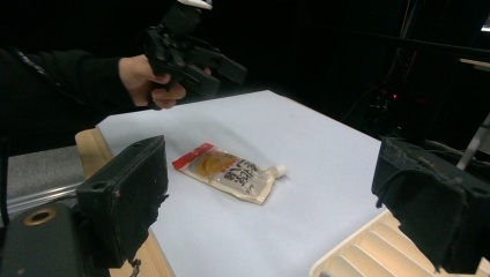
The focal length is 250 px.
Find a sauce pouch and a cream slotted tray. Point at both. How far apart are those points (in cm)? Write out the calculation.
Sauce pouch: at (230, 173), depth ~ 38.1 cm
Cream slotted tray: at (388, 245), depth ~ 24.7 cm
Difference across the image ~ 17.3 cm
Depth difference = 38.1 - 24.7 = 13.4 cm
Total distance = sqrt(difference across the image**2 + depth difference**2) = sqrt(17.3**2 + 13.4**2) = 21.9 cm
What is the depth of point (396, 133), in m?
2.084
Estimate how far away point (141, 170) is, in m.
0.074
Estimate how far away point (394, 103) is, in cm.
194.3
